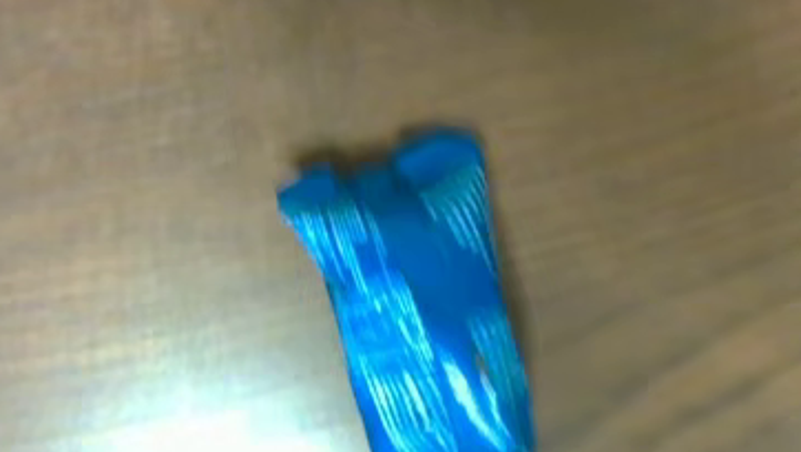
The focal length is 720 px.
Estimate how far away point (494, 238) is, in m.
0.227
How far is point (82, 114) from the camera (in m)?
0.191
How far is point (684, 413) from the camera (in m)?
0.258
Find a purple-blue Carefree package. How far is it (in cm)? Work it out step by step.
Pixel: (390, 220)
Edge pixels: (366, 429), (528, 392)
Apparent span = √((528 − 366)² + (429 − 392)²) = 166 px
Actual span ≈ 5.0 cm
Distance = focal length × actual span / apparent span = 720 × 5.0 / 166 = 21.7 cm
